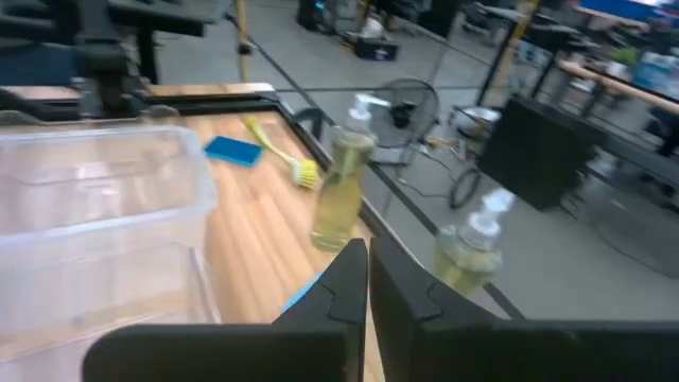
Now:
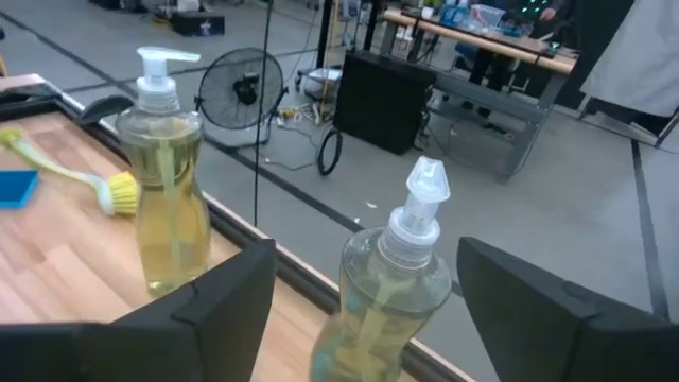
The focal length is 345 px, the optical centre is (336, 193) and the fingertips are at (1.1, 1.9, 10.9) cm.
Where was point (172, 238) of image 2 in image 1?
[336, 209]
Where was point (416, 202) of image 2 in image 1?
[488, 212]
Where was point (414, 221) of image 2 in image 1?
[484, 222]
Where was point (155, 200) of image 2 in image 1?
[335, 182]
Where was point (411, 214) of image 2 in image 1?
[484, 217]
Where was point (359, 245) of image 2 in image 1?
[449, 231]
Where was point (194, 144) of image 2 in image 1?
[367, 153]
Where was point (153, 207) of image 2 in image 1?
[333, 185]
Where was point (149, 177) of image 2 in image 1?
[339, 167]
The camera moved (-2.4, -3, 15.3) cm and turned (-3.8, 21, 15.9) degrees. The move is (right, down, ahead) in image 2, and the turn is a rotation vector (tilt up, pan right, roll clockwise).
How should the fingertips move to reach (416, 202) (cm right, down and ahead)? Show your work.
In image 1: (488, 212)
Lens distortion: small
With the camera's turn undone = (488, 212) rotated by (3.8, -21, -15.9) degrees = (351, 166)
Shift in x = 351 - 416 = -65 px
Pixels from centre = 351 - 336 = 15 px
Depth = (focal length · move right - pixels from centre · move ahead) / shift = (345 · (-2.4) - 15 · 15.3) / (-65) = (-828 - 229.5) / (-65) = -1057.5 / (-65) = 16.3 cm
Right of the camera = (x - centre x) · depth / focal length = (416 - 336) · 16.3 / 345 = 3.8 cm
Down from the camera = (y - centre y) · depth / focal length = (202 - 193) · 16.3 / 345 = 0.4 cm
Offset = (right, down, depth) - fingertips = (3.8, 0.4, 16.3) - (1.1, 1.9, 10.9) = (2.7, -1.5, 5.4) cm
Between the fingers? no
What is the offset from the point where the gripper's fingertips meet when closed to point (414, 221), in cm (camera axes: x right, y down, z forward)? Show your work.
In image 1: (484, 222)
Lens distortion: small
With the camera's turn undone = (484, 222) rotated by (3.8, -21, -15.9) degrees = (350, 176)
Shift in x = 350 - 414 = -64 px
Pixels from centre = 350 - 336 = 14 px
Depth = (focal length · move right - pixels from centre · move ahead) / shift = (345 · (-2.4) - 14 · 15.3) / (-64) = (-828 - 214.2) / (-64) = -1042.2 / (-64) = 16.3 cm
Right of the camera = (x - centre x) · depth / focal length = (414 - 336) · 16.3 / 345 = 3.7 cm
Down from the camera = (y - centre y) · depth / focal length = (221 - 193) · 16.3 / 345 = 1.3 cm
Offset = (right, down, depth) - fingertips = (3.7, 1.3, 16.3) - (1.1, 1.9, 10.9) = (2.6, -0.6, 5.4) cm
Between the fingers? no
